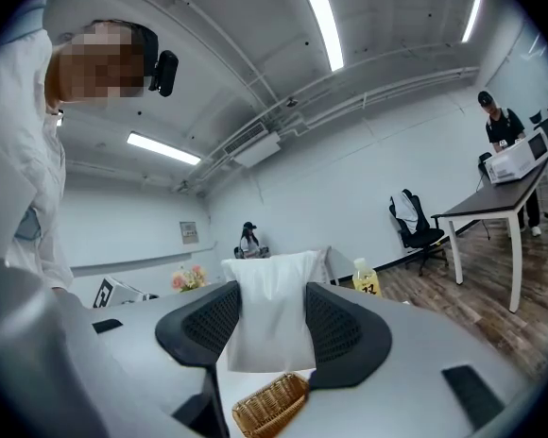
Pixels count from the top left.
(1) In terms of distance from the camera, does the pack located at [269, 317] exceed pixel [242, 170]?
Solution: No
(2) Report the depth value at pixel [317, 94].
Solution: 2.00 meters
(3) In three-dimensional space, how far apart are pixel [292, 258] and the pack located at [269, 317]?
Solution: 0.05 meters
